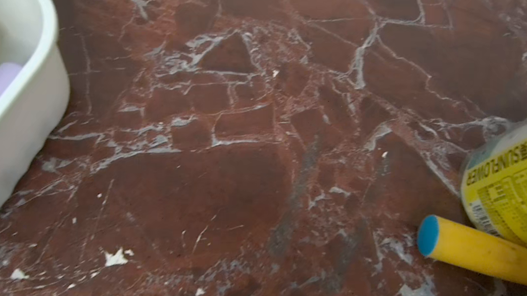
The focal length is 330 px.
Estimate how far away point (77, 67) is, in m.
0.240
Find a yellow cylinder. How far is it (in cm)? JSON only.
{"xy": [454, 243], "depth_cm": 20.8}
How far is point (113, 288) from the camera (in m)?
0.188
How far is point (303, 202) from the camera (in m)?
0.228
